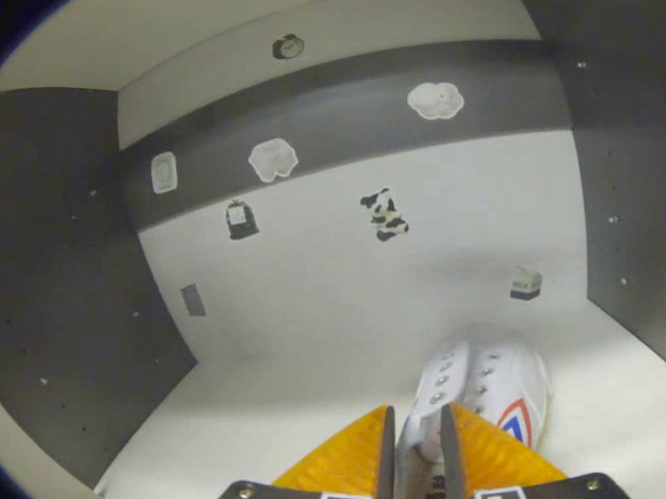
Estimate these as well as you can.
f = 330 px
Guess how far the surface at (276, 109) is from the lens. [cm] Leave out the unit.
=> 28.6
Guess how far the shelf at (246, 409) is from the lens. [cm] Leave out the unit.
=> 25.5
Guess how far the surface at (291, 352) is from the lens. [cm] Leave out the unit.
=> 35.1
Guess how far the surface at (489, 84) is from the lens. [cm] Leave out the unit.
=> 23.7
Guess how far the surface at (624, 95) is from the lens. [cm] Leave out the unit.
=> 13.0
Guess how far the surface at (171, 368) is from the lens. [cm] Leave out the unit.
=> 33.6
